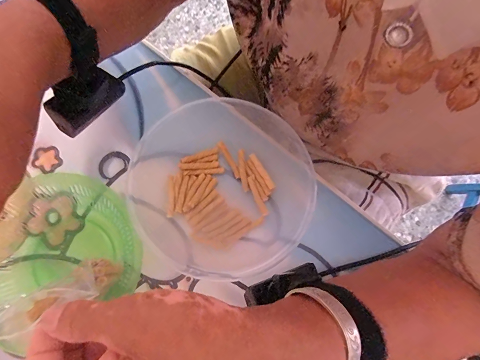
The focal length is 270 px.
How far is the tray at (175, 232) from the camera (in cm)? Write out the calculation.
Endpoints: (126, 188), (317, 188)
Actual span ≈ 20.1 cm
Span in pixels = 317 - 126 = 191 px
Depth = focal length × actual span / span in pixels = 270 × 20.1 / 191 = 28.4 cm
